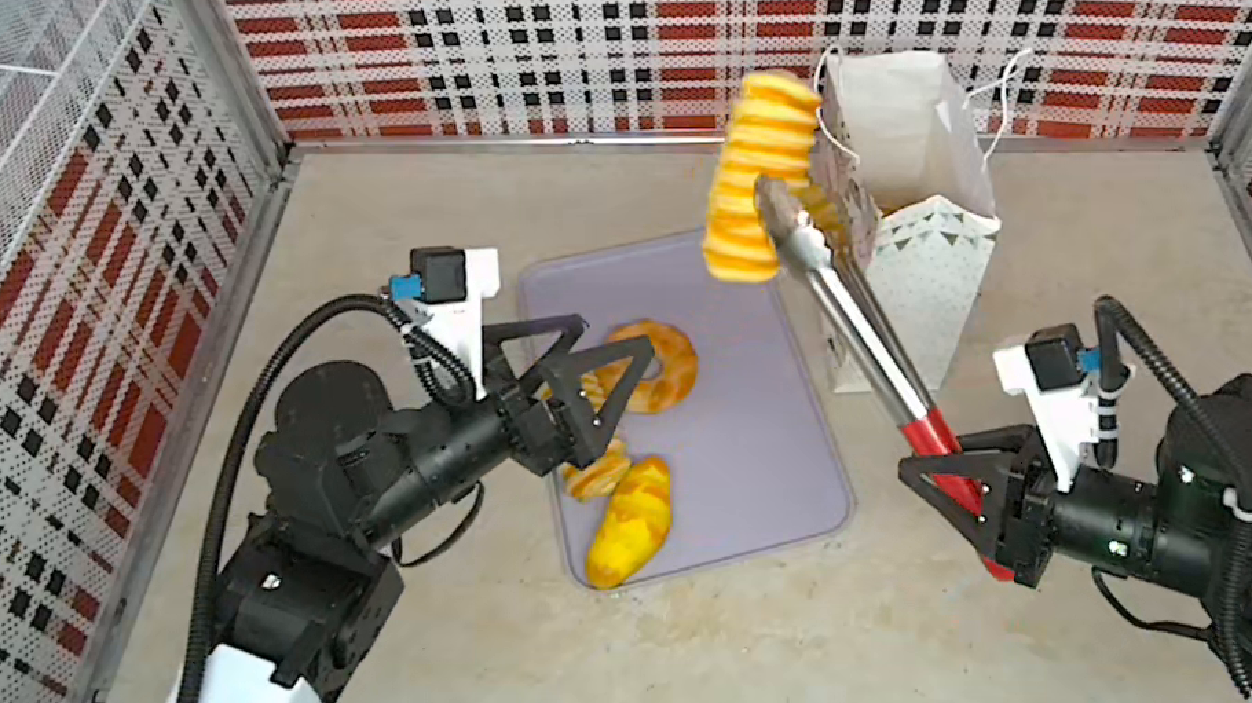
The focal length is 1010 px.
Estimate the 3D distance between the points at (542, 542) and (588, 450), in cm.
35.9
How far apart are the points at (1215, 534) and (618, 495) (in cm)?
52.4
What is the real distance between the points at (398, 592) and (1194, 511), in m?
0.439
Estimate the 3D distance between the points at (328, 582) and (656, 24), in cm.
77.6
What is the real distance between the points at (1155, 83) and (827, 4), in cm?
41.3
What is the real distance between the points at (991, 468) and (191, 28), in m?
0.939
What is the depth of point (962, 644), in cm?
85.5
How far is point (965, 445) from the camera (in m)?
0.657
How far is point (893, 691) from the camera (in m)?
0.835
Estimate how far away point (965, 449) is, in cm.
65.6
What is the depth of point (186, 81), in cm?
109.7
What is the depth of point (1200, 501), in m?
0.530
